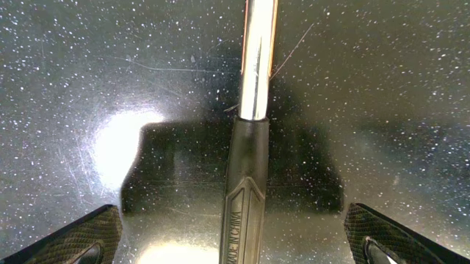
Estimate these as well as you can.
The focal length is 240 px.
How far left or right, up or down, and forward or back must the fingertips move to reach the hammer located at (248, 169)?

Right 0.5 centimeters / up 2.3 centimeters / back 0.4 centimeters.

